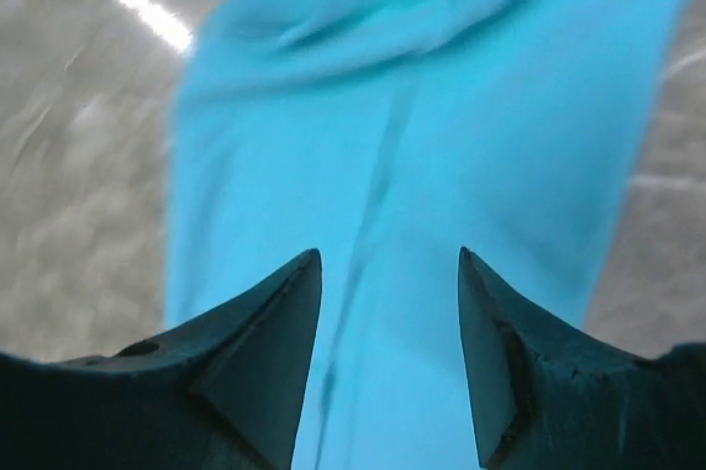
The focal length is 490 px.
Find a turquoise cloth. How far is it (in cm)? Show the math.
Location: (423, 83)
Edge pixels: (175, 110), (611, 237)
Size in pixels = √((611 − 175)² + (237 − 110)²) = 454 px
True size ≈ 21.7 cm
Distance from the camera = focal length × true size ÷ size in pixels = 490 × 21.7 ÷ 454 = 23.4 cm
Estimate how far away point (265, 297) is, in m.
0.102
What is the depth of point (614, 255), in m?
0.232
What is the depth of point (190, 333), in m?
0.083
